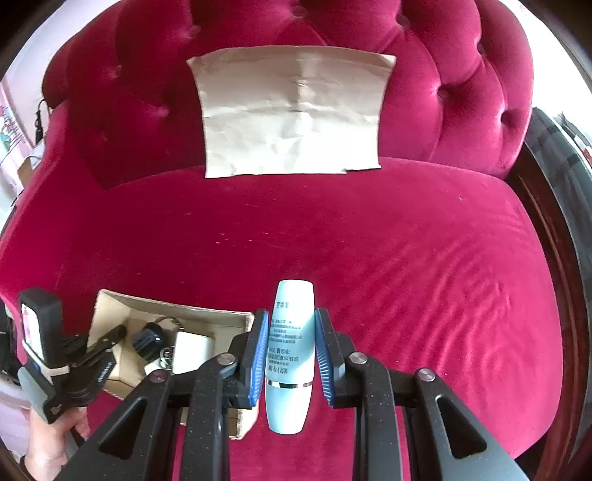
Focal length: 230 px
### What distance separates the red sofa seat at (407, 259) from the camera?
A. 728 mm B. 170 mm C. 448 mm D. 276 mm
D. 276 mm

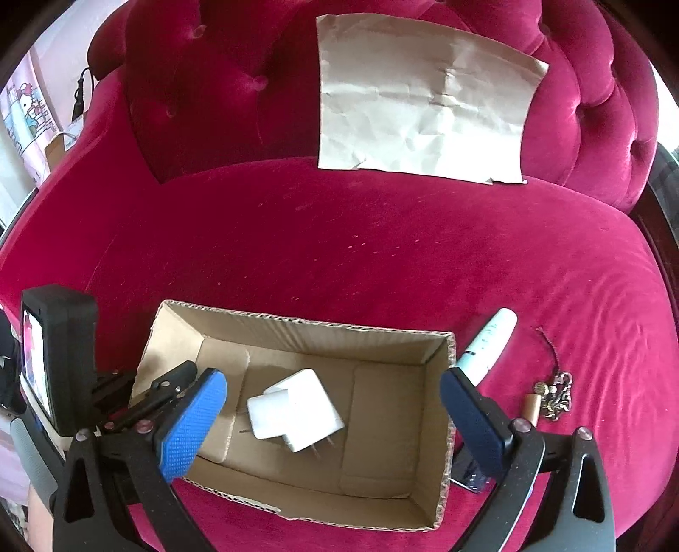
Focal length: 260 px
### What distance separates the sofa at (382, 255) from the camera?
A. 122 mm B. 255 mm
B. 255 mm

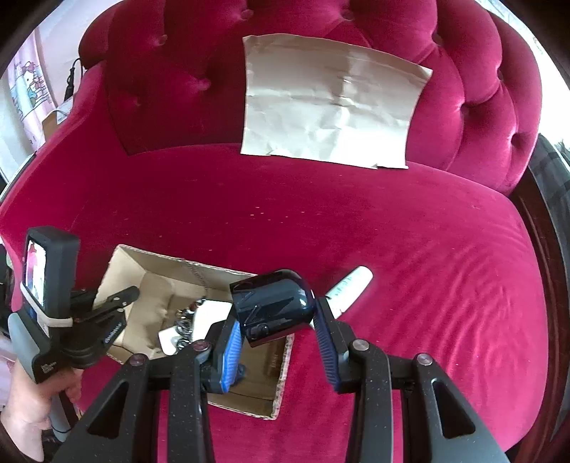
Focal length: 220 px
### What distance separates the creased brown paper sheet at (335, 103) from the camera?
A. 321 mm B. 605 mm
A. 321 mm

